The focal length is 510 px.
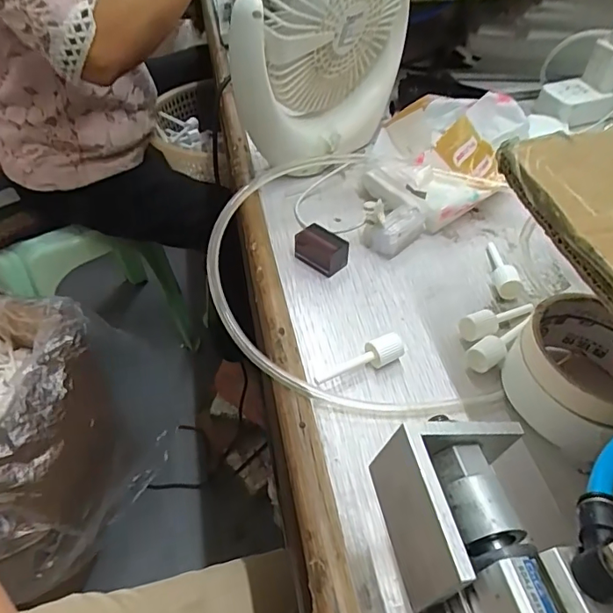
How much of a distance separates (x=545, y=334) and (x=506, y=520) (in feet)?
0.59

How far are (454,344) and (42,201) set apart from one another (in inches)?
31.25

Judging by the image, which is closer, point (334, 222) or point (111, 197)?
point (334, 222)

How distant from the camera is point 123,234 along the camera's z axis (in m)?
0.88

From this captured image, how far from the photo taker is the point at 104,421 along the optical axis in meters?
0.66

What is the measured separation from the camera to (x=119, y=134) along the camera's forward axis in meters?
0.78

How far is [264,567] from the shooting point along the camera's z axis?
0.48 meters

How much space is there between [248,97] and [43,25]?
9.71 inches

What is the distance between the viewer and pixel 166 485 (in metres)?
1.02

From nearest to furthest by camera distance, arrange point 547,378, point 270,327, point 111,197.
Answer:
point 547,378, point 270,327, point 111,197

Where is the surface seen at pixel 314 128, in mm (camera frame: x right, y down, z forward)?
(8, -172, 489)

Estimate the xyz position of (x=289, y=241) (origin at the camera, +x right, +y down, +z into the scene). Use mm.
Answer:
(-15, -55, 431)

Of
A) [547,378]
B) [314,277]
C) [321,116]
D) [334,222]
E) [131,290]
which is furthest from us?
[131,290]

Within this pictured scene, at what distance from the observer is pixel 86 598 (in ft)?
1.34

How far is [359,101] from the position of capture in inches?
20.35

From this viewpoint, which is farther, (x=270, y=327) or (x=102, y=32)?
(x=102, y=32)

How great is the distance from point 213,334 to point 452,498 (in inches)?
46.75

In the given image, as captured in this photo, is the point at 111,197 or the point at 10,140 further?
the point at 111,197

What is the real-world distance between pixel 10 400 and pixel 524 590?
612mm

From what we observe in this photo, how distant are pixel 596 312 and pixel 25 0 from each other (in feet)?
2.04

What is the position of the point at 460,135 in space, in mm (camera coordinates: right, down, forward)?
(138, -153, 453)

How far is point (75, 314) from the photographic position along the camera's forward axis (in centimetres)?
69.5

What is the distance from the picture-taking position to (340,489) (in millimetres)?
283
